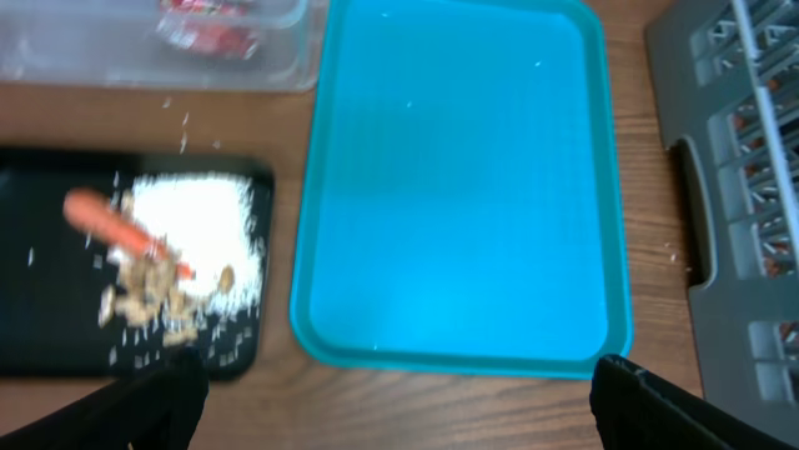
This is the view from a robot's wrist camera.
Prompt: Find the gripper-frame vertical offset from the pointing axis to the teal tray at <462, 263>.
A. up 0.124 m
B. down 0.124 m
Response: B. down 0.124 m

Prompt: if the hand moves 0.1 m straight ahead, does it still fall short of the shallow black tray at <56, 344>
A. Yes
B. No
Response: A. Yes

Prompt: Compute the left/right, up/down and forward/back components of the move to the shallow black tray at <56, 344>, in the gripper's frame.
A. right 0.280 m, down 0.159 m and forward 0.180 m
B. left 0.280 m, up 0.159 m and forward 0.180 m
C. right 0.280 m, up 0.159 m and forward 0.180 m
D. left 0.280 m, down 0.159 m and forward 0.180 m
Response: D. left 0.280 m, down 0.159 m and forward 0.180 m

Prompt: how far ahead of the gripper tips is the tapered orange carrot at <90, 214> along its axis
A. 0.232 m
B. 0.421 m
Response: A. 0.232 m

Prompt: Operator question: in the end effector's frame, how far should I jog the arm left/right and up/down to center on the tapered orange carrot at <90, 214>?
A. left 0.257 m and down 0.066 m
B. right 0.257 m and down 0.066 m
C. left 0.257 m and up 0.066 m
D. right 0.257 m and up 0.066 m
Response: A. left 0.257 m and down 0.066 m

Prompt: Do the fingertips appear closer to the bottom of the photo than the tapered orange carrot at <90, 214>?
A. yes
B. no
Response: A. yes

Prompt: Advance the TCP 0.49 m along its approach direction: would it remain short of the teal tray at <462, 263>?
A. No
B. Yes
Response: A. No

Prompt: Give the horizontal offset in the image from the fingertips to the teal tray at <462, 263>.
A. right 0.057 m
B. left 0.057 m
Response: A. right 0.057 m

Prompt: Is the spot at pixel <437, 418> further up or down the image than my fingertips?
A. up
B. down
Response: B. down

